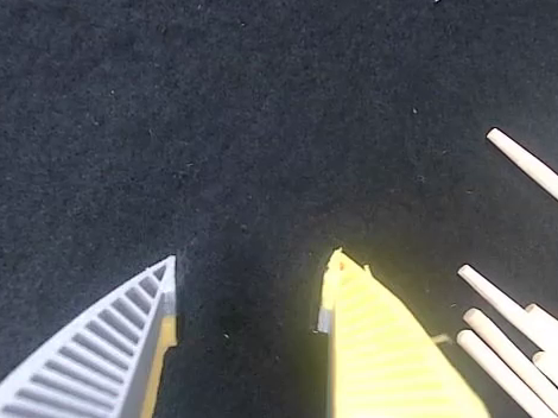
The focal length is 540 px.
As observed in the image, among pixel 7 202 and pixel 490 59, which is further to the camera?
pixel 490 59

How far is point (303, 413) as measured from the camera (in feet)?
0.518

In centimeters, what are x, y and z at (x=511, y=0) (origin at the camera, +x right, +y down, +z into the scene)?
(8.1, -7.3, 19.5)

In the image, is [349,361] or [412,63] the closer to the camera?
[349,361]

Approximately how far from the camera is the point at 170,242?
15.5 cm

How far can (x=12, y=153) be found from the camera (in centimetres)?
14.7

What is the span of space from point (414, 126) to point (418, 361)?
0.100 m

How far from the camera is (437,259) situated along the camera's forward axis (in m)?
0.174

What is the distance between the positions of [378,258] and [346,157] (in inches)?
1.30

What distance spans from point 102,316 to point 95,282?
46 mm

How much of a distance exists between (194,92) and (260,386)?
8.9 centimetres

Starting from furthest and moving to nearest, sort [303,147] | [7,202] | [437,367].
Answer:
[303,147]
[7,202]
[437,367]

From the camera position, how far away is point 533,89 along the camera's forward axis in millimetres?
192

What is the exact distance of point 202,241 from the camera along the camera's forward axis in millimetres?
157

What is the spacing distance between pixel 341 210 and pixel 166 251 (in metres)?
0.055

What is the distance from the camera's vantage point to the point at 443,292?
6.83 inches

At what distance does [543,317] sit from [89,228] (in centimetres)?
14.2

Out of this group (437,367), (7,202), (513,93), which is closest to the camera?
(437,367)

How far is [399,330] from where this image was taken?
107 mm

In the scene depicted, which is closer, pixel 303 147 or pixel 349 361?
pixel 349 361

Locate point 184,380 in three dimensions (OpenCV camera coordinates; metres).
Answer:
(-0.026, 0.048, 0.151)

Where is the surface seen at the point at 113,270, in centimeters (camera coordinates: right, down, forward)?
(-4.7, 1.7, 15.0)

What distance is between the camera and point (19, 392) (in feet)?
0.276
